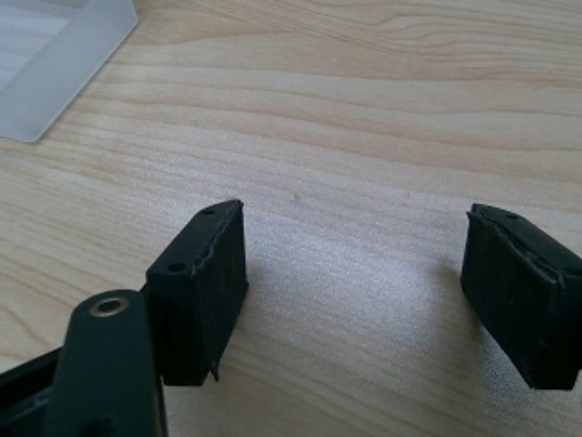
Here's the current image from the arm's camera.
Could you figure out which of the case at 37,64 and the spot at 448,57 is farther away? spot at 448,57
